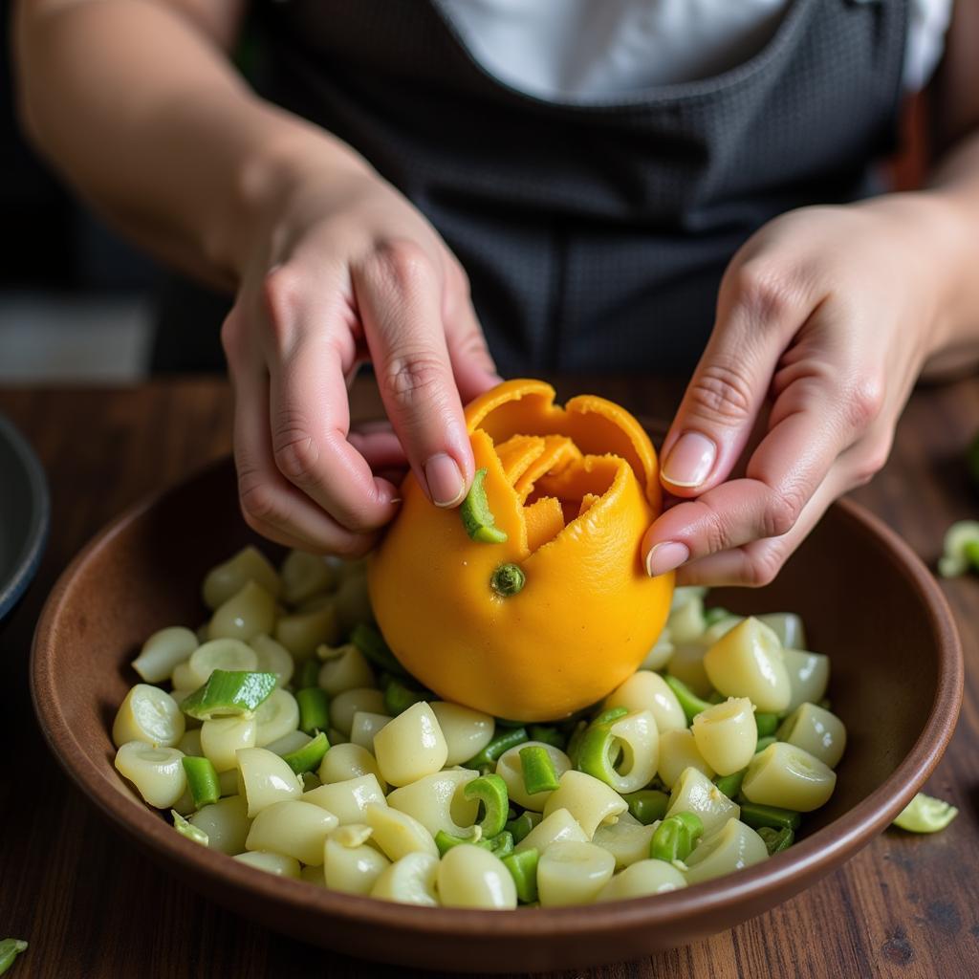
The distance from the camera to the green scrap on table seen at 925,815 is 550 millimetres.
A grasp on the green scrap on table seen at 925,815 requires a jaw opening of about 13 millimetres.
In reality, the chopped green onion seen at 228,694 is 14 millimetres wide.
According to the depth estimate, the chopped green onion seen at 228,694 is 535 millimetres from the camera.
